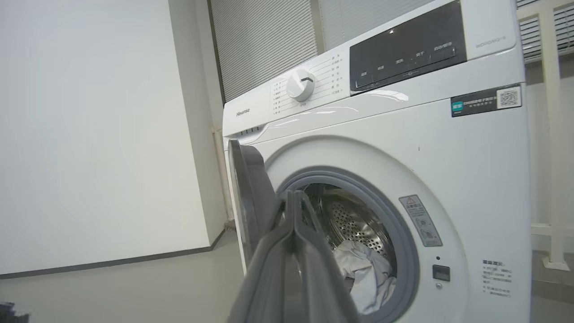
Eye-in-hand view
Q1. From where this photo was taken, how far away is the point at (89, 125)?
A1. Roughly 130.4 centimeters from the viewpoint.

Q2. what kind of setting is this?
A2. indoor room with pale walls and floor

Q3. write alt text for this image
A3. A gripper's view of a white front-loading washing machine with its door open and pale fabric in the drum.

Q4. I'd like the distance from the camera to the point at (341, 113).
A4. I'd say 35.4 centimeters.

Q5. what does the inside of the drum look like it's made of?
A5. It looks like perforated shiny metal, probably stainless steel.

